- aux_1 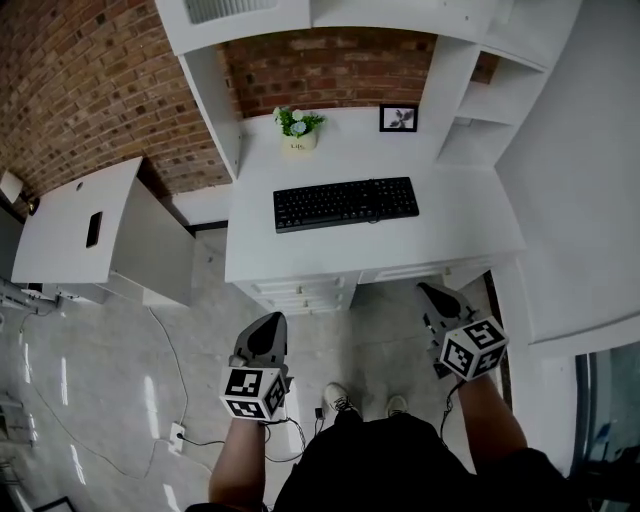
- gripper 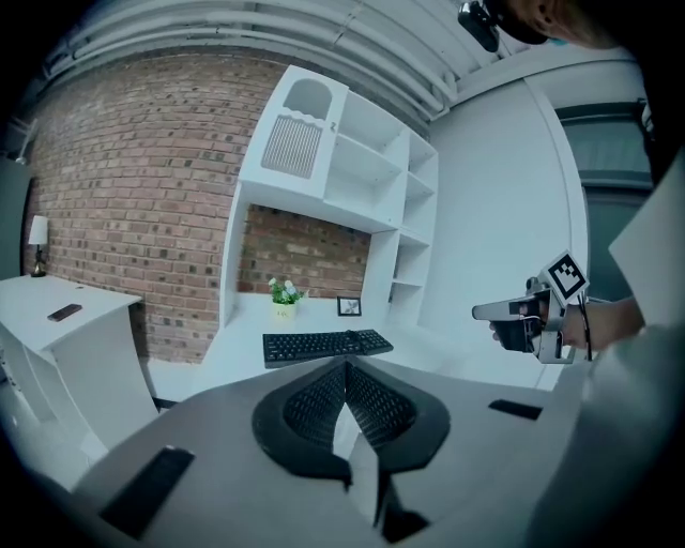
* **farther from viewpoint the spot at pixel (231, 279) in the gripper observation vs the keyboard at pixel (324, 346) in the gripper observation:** spot at pixel (231, 279) in the gripper observation
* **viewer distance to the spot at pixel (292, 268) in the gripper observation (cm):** 84
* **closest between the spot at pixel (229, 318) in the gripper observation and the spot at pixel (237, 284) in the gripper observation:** spot at pixel (229, 318) in the gripper observation
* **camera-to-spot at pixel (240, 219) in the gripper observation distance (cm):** 54
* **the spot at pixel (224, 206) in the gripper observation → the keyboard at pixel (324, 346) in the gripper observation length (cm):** 78
